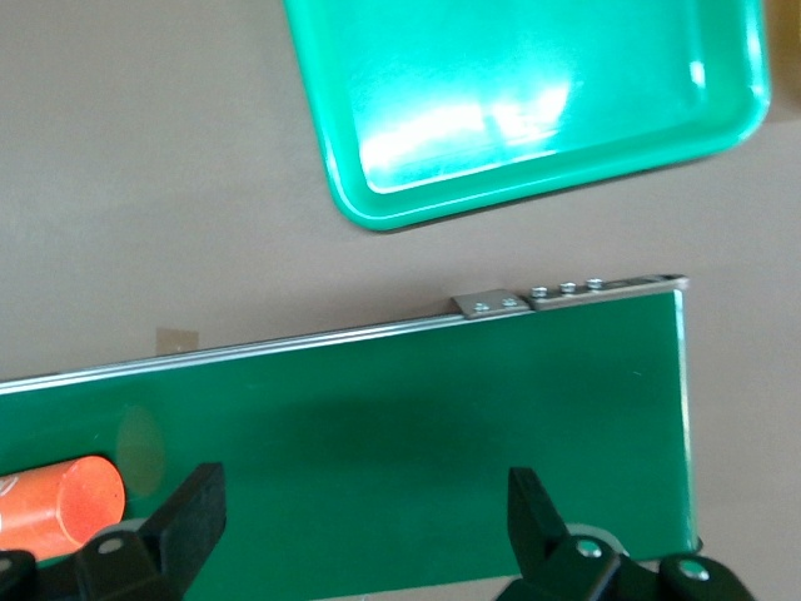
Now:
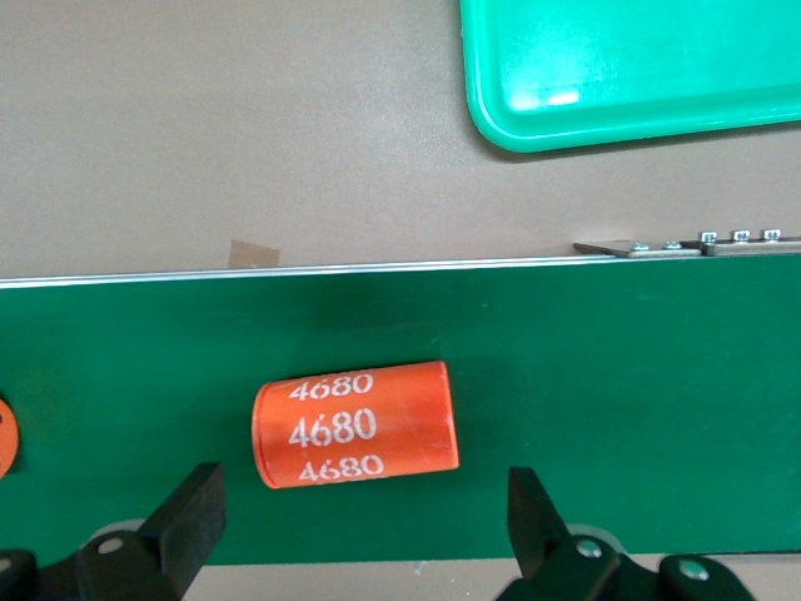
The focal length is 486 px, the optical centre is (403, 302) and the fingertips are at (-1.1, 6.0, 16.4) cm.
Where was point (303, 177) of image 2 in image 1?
[207, 268]
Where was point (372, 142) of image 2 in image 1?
[261, 231]
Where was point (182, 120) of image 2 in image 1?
[99, 231]
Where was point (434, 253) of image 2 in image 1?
[331, 320]
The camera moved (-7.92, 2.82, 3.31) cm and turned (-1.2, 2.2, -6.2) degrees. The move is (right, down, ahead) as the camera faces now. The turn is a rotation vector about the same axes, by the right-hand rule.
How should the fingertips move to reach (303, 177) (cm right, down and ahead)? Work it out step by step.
Match in image 1: (207, 268)
Lens distortion: small
With the camera's turn undone = (207, 268) rotated by (1.2, -2.2, 6.2) degrees = (190, 235)
Disparity in x = 190 - 303 = -113 px
Pixels from centre = 190 - 403 = -213 px
Depth = (focal length · move right - pixels from centre · move ahead) / disparity = (486 · (-7.92) - (-213) · 3.31) / (-113) = (-3849.12 - (-705.03)) / (-113) = -3144.09 / (-113) = 27.8 cm
Right of the camera = (x - centre x) · depth / focal length = (303 - 403) · 27.8 / 486 = -5.7 cm
Down from the camera = (y - centre y) · depth / focal length = (177 - 302) · 27.8 / 486 = -7.2 cm
From the fingertips = (right, down, depth) - fingertips = (-5.7, -7.2, 27.8) - (-1.1, 6.0, 16.4) = (-4.6, -13.2, 11.4) cm
Would closing now pinch that exact spot? no
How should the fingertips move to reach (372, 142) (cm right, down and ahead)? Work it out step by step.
Match in image 1: (261, 231)
Lens distortion: small
With the camera's turn undone = (261, 231) rotated by (1.2, -2.2, 6.2) degrees = (249, 203)
Disparity in x = 249 - 372 = -123 px
Pixels from centre = 249 - 403 = -154 px
Depth = (focal length · move right - pixels from centre · move ahead) / disparity = (486 · (-7.92) - (-154) · 3.31) / (-123) = (-3849.12 - (-509.74)) / (-123) = -3339.38 / (-123) = 27.1 cm
Right of the camera = (x - centre x) · depth / focal length = (372 - 403) · 27.1 / 486 = -1.7 cm
Down from the camera = (y - centre y) · depth / focal length = (142 - 302) · 27.1 / 486 = -8.9 cm
From the fingertips = (right, down, depth) - fingertips = (-1.7, -8.9, 27.1) - (-1.1, 6.0, 16.4) = (-0.6, -14.9, 10.7) cm
Would closing now pinch that exact spot? no
